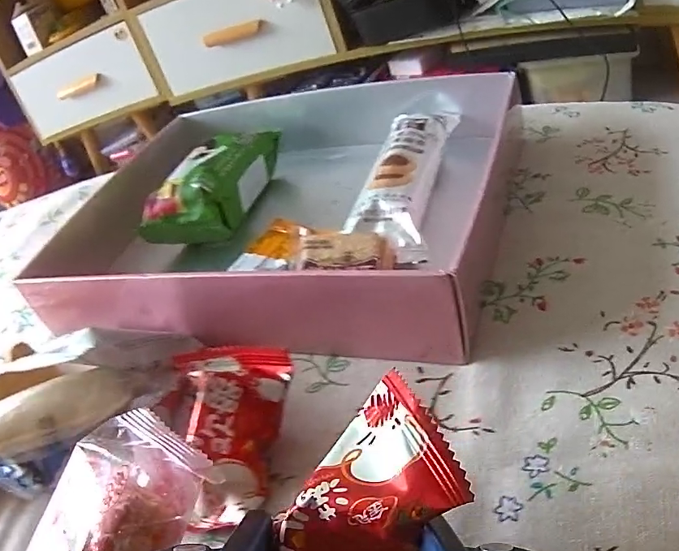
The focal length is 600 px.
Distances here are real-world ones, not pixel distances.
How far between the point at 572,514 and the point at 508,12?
3.101ft

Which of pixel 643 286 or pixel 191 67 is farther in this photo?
pixel 191 67

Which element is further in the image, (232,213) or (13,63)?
(13,63)

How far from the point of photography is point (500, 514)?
17.3 centimetres

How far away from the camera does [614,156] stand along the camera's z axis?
0.32 meters

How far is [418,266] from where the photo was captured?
26.9 cm

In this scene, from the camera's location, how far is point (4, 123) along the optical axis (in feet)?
4.36

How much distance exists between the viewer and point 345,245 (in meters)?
0.26

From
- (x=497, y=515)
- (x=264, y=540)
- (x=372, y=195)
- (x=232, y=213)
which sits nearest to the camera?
(x=264, y=540)

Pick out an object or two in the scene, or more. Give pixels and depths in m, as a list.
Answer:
- crinkly red foil packet (372, 503): 0.115 m

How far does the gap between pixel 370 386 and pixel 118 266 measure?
210 mm

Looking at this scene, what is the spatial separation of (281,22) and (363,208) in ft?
2.86

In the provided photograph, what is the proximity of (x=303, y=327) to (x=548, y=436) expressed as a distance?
107 millimetres

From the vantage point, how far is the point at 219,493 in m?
0.14

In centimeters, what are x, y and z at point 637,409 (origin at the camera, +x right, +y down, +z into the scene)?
(10.2, 4.3, 18.6)

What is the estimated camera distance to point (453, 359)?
227mm

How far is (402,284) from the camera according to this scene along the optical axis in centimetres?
21.1

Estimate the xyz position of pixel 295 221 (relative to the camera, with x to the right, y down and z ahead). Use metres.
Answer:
(-0.025, -0.031, 0.345)
